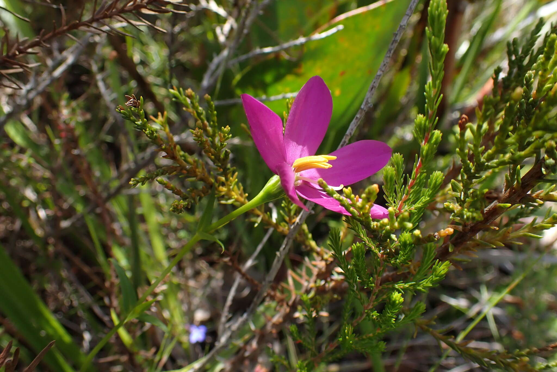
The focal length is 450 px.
### will need to grip the magenta petal at x=353, y=163, how wide is it
I need it in cm.
0.7 centimeters

### What's the overall length of the magenta petal at x=353, y=163? I need it in cm.
1.9 centimeters

### Need to know how long the pink flower at x=307, y=144 is before moving on. I need it in cm.
3.8 centimeters

### How far is the pink flower at x=307, y=144 from where the picture was taken? I need it in cm.
9.6 centimeters

